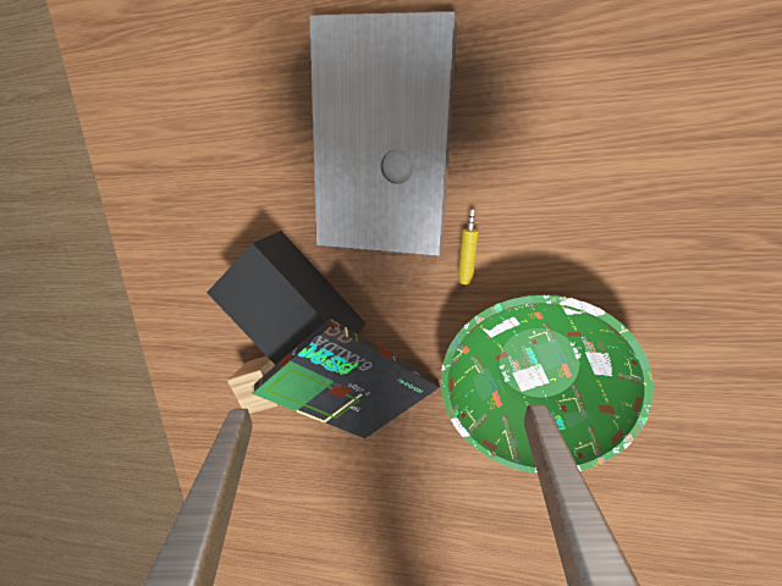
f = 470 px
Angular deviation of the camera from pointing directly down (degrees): 24
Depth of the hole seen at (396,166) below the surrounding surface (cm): 0.6
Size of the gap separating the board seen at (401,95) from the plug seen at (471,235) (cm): 1.2
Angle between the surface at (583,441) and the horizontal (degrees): 53
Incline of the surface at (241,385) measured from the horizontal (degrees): 0
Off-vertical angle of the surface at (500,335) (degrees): 48
